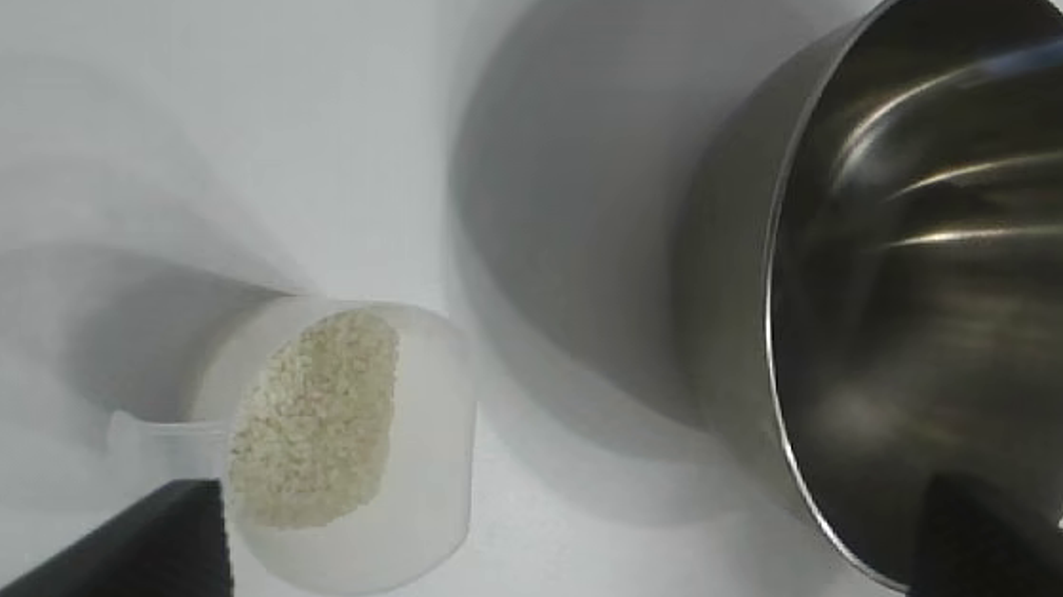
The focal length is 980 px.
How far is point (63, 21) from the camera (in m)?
0.272
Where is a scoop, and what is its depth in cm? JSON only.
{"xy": [400, 535], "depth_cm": 28.0}
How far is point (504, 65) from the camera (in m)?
0.352
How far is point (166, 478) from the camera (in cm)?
29.2
